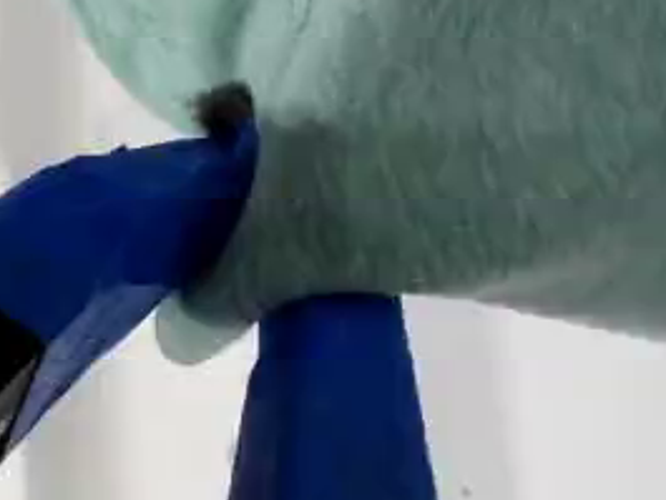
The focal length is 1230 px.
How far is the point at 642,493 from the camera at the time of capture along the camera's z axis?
0.276m

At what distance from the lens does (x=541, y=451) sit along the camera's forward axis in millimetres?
291

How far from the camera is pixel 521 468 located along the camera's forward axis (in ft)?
0.968

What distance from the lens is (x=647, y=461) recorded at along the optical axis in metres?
0.275
